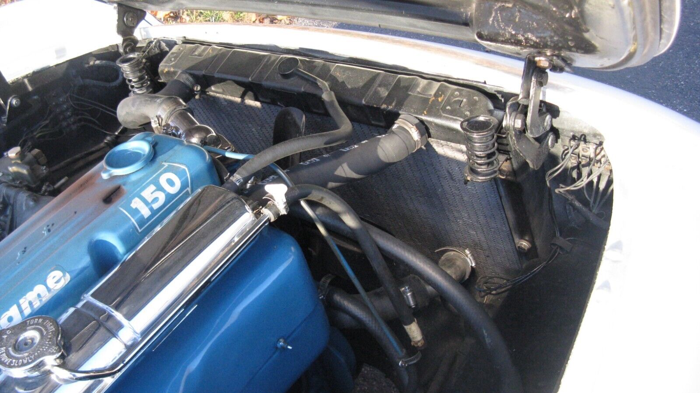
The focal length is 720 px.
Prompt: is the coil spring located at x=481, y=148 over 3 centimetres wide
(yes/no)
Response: Yes

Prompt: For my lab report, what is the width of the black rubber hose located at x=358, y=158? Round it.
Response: Around 5 centimetres

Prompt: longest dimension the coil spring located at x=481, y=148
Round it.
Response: Around 9 centimetres

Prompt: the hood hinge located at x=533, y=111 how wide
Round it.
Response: Around 6 centimetres

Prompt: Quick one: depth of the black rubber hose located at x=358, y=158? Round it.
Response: Around 111 centimetres

